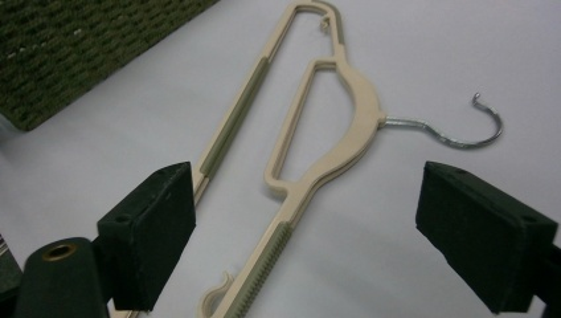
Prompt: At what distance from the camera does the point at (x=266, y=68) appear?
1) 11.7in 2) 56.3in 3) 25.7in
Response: 1)

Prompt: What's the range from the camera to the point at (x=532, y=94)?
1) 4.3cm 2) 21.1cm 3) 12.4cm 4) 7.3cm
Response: 2)

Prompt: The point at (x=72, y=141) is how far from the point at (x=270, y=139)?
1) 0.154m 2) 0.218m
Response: 2)

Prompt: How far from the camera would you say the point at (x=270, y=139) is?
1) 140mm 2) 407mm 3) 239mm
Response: 3)

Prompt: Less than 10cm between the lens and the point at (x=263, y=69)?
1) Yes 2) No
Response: 2)

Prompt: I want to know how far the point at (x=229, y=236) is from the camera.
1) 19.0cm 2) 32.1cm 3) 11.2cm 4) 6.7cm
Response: 1)

